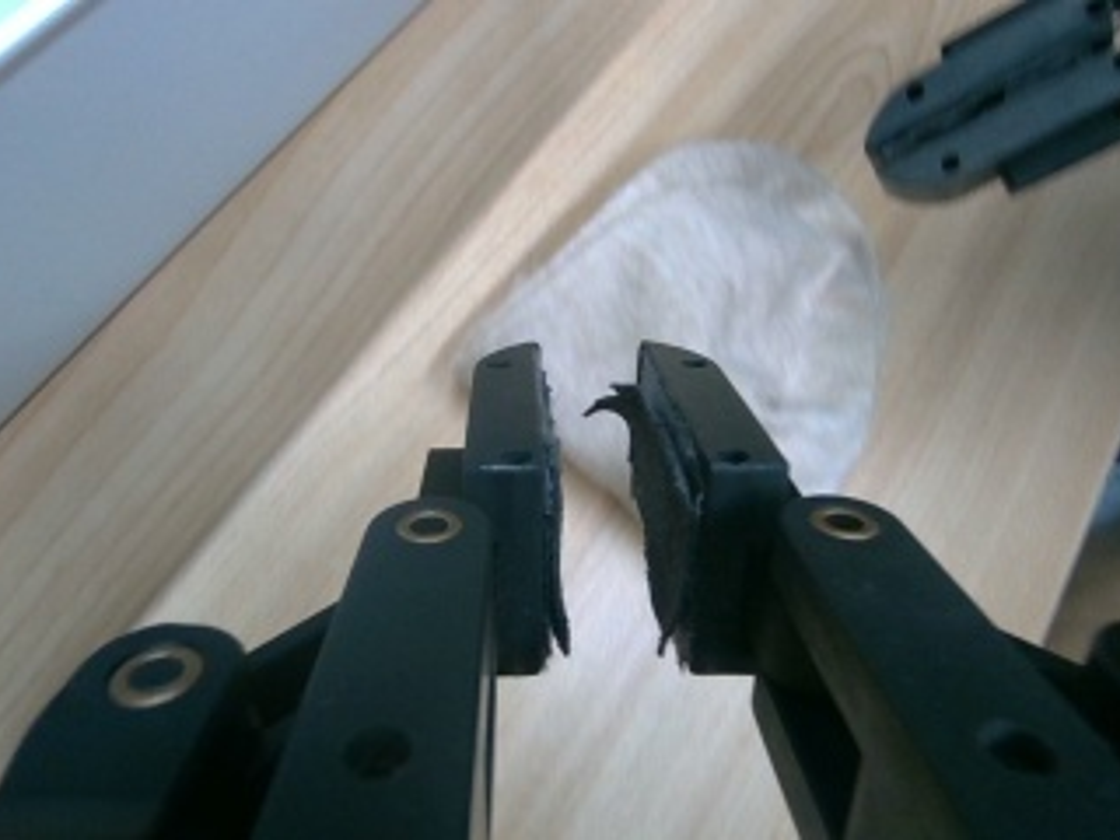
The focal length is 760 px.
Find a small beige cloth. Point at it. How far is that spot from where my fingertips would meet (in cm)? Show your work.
Where the fingertips would meet: at (569, 387), depth ≈ 10.8 cm
Small beige cloth: at (719, 264), depth ≈ 19.4 cm
Ahead = object depth - fingertip depth = 19.4 - 10.8 = 8.6 cm
Right of the fingertips ≈ 4.2 cm
Down from the fingertips ≈ -3.5 cm
Distance = √(ahead² + right² + down²) = √(8.6² + 4.2² + (-3.5)²) = 10.2 cm
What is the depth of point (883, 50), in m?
0.225
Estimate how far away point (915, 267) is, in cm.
20.8
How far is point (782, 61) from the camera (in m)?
0.215
